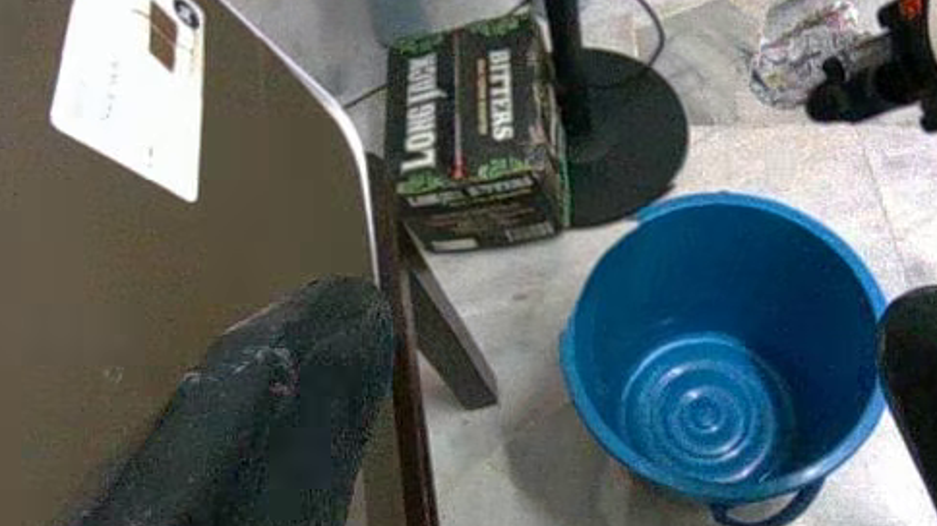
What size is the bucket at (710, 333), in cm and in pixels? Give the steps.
Actual size ~ 26.5 cm
Opposite edges: (611, 251), (853, 452)
Apparent size = sqrt((853 - 611)**2 + (452 - 251)**2) = 315 px
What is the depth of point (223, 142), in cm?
27.4
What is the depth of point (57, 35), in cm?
22.3
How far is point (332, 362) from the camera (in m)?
0.082
